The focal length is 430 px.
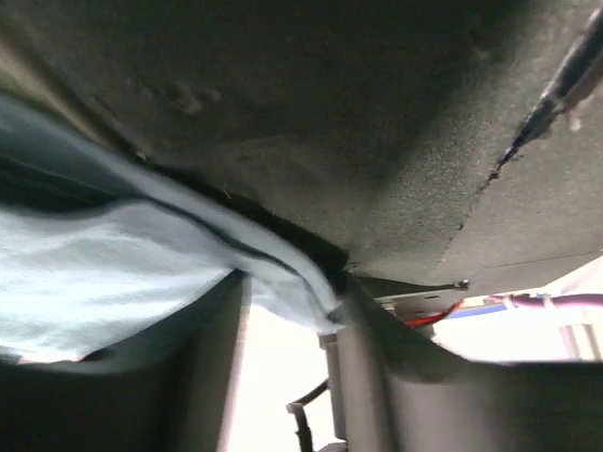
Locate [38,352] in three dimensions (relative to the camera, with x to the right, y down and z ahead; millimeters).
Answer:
(-121, 58, 196)

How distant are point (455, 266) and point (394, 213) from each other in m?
0.062

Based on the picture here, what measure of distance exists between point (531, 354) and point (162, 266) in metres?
0.525

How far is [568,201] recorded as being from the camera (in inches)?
3.86

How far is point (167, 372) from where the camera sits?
0.065 meters

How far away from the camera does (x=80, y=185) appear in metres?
0.078

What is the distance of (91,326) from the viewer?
6.96 inches

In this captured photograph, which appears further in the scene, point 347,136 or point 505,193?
point 505,193

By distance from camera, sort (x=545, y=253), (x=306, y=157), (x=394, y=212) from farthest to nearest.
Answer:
(x=545, y=253)
(x=394, y=212)
(x=306, y=157)

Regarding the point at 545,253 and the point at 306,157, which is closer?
the point at 306,157

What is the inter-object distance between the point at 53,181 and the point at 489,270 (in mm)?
141

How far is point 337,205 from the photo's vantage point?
9.2 centimetres

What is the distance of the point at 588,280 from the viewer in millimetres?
210

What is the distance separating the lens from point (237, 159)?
2.83 inches

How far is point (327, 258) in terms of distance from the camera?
0.127m

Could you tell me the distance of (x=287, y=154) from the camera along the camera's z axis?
0.071m

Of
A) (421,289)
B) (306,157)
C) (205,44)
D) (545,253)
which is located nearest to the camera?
(205,44)

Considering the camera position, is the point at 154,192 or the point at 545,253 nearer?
the point at 154,192

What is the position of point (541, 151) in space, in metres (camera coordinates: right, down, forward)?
(0.043, -0.013, 0.075)

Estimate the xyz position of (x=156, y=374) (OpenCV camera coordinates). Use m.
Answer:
(-0.021, 0.021, 0.061)

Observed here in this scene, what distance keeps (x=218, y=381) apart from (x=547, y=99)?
86mm

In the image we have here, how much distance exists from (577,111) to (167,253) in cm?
9.0
